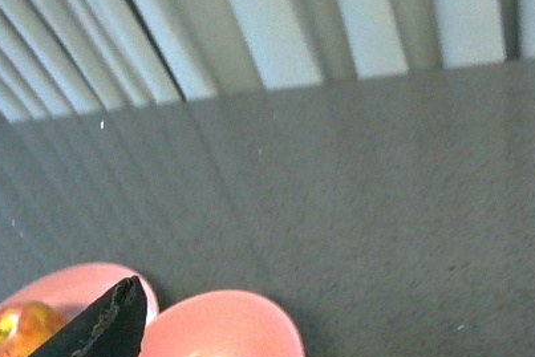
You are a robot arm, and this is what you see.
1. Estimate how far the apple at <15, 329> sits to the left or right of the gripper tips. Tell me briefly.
Taken left-right from the claw, the apple at <15, 329> is located 0.217m left.
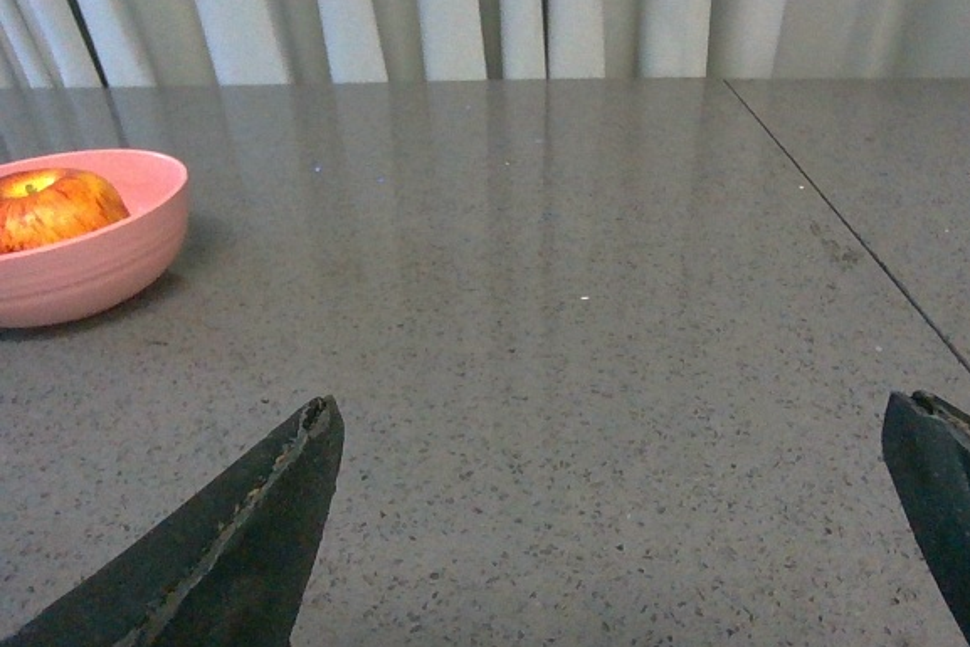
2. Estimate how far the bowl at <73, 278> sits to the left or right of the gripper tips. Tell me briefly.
Taken left-right from the claw, the bowl at <73, 278> is located 0.217m left.
